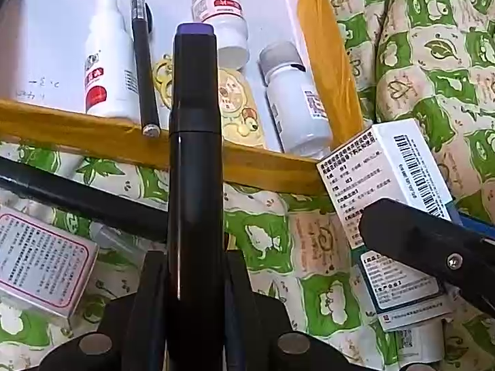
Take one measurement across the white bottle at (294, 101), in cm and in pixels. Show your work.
Real size ≈ 3.3 cm
Edges: (270, 109), (317, 95)
Apparent size = √((317 - 270)² + (109 - 95)²) = 49 px
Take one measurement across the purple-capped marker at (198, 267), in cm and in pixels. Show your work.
Real size ≈ 1.4 cm
Edges: (167, 267), (224, 267)
Apparent size = 224 - 167 = 57 px
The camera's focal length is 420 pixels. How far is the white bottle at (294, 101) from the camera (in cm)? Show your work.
Distance = focal length · real size / apparent size = 420 · 3.3 / 49 = 28.3 cm
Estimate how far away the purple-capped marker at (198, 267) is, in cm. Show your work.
Distance = focal length · real size / apparent size = 420 · 1.4 / 57 = 10.3 cm
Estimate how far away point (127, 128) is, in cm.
19.3
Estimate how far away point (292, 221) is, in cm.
25.1
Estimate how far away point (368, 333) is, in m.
0.225
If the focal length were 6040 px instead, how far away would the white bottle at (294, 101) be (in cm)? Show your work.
Distance = focal length · real size / apparent size = 6040 · 3.3 / 49 = 406.8 cm
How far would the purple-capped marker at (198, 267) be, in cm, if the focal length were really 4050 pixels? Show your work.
Distance = focal length · real size / apparent size = 4050 · 1.4 / 57 = 99.5 cm
